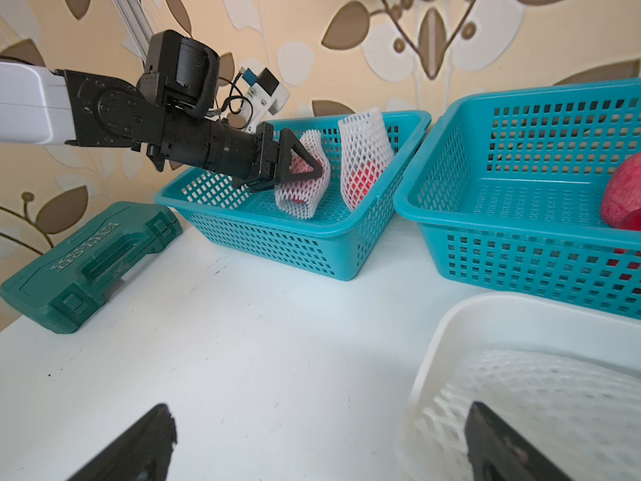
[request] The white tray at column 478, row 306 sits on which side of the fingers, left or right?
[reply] Right
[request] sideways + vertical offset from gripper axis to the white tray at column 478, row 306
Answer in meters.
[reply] 0.128 m right, 0.048 m down
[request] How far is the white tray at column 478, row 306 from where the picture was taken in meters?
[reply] 0.230 m
